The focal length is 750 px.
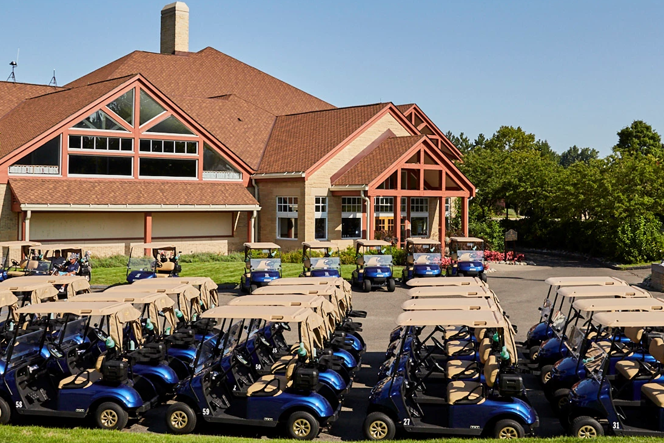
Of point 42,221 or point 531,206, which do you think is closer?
point 42,221

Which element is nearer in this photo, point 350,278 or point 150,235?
point 350,278

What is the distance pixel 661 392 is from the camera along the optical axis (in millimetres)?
9435

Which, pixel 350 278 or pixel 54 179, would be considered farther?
pixel 54 179

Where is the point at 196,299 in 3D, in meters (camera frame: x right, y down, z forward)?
(-2.51, 1.44, 14.03)

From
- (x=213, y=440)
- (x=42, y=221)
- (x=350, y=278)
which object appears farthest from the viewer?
(x=42, y=221)

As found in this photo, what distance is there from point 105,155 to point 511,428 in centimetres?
2553

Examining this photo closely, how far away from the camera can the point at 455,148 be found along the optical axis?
136ft

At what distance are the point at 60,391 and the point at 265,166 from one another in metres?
26.1

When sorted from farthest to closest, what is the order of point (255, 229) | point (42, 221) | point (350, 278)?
1. point (255, 229)
2. point (42, 221)
3. point (350, 278)

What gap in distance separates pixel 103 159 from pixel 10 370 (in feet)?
72.0

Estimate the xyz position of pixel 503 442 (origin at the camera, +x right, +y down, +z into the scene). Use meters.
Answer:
(1.93, 2.47, 8.47)

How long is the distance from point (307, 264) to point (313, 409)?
11.9 meters

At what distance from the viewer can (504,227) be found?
38.4 meters

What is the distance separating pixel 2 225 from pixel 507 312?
64.8ft

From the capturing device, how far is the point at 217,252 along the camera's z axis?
34008 millimetres

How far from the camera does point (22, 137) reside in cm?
3117

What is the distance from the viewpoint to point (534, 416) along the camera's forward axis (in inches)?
363

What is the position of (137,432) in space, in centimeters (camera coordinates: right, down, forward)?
(-251, 272, 987)

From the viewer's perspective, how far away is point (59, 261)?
2317 centimetres

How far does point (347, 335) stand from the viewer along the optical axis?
12.9 meters

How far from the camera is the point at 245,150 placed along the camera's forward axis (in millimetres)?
36803

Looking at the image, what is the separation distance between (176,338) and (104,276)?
1527cm
